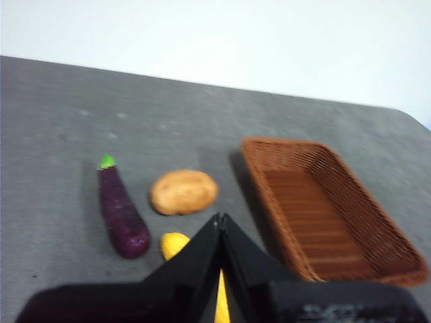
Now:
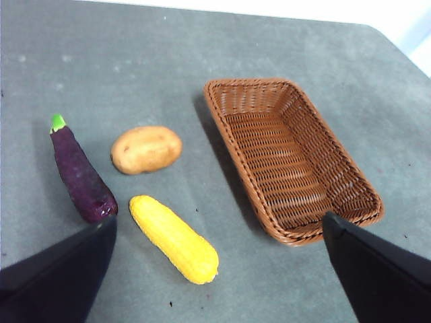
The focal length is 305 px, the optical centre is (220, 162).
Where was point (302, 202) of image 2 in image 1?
[338, 260]
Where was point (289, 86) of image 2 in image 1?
[322, 149]
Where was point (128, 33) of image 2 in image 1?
[176, 101]
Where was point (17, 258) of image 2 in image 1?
[46, 281]
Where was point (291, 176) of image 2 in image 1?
[327, 234]
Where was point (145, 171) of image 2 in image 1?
[179, 211]
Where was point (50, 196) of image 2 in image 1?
[88, 226]
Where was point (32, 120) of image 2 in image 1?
[84, 160]
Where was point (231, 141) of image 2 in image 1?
[266, 189]
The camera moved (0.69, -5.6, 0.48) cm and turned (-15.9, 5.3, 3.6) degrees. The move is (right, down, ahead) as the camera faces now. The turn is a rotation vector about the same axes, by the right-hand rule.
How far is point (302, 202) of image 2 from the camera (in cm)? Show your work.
Same point in image 1: (338, 260)
Lens distortion: small
Without the rotation = (338, 260) rotated by (15.9, -5.3, -3.6) degrees = (305, 165)
Shift in y = 165 - 202 = -37 px
Pixels from centre = 165 - 162 = 3 px
Depth = (focal length * move down - pixels from centre * move ahead) / shift = (305 * (-5.6) - 3 * 0.48) / (-37) = (-1708 - 1.44) / (-37) = -1709.44 / (-37) = 46.2 cm
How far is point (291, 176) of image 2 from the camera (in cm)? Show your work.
Same point in image 1: (327, 234)
Lens distortion: small
Without the rotation = (327, 234) rotated by (15.9, -5.3, -3.6) degrees = (296, 142)
Shift in y = 142 - 176 = -34 px
Pixels from centre = 142 - 162 = -20 px
Depth = (focal length * move down - pixels from centre * move ahead) / shift = (305 * (-5.6) - (-20) * 0.48) / (-34) = (-1708 - (-9.6)) / (-34) = -1698.4 / (-34) = 50.0 cm
